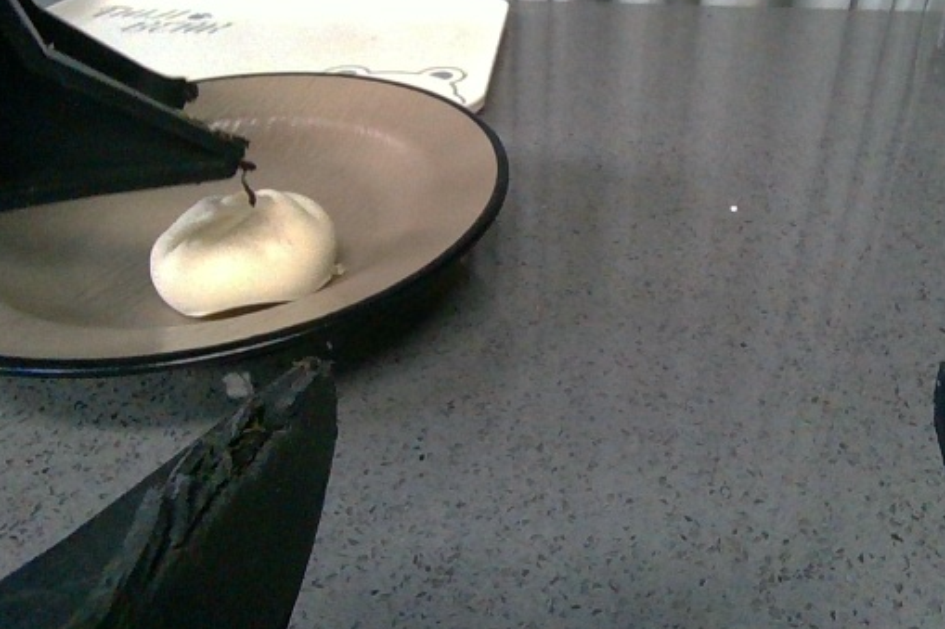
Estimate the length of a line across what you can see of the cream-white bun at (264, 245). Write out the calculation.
Physical size ≈ 5.9 cm
Endpoints: (151, 266), (334, 233)
Apparent size = √((334 - 151)² + (266 - 233)²) = 186 px
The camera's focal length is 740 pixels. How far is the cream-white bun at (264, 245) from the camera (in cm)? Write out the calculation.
Distance from the camera = focal length · physical size / apparent size = 740 · 5.9 / 186 = 23.5 cm
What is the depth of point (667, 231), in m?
0.35
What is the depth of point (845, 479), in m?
0.23
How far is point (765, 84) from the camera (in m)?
0.53
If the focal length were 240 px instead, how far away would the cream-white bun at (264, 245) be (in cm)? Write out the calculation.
Distance from the camera = focal length · physical size / apparent size = 240 · 5.9 / 186 = 7.6 cm
